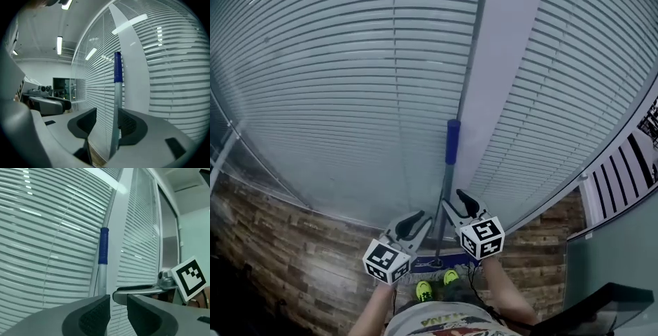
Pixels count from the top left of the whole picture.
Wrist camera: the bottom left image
distance camera to pixel [59, 228]	26cm
point-to-point distance pixel [80, 286]–the handle at [103, 248]	15cm
range to the handle at [103, 248]	26cm
range pixel [152, 227] to pixel [54, 206]	61cm
extra camera distance pixel [152, 227] compared to pixel [141, 225]	7cm
pixel [177, 206] depth value	131cm
